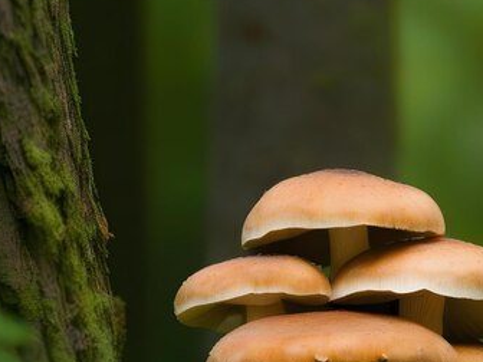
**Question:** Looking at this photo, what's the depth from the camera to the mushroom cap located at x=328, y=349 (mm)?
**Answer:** 413

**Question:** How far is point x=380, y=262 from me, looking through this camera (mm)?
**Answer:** 449

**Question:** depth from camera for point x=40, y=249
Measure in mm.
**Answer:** 383

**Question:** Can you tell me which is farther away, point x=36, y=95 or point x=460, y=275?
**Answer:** point x=460, y=275

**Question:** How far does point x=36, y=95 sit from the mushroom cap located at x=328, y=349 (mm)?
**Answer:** 113

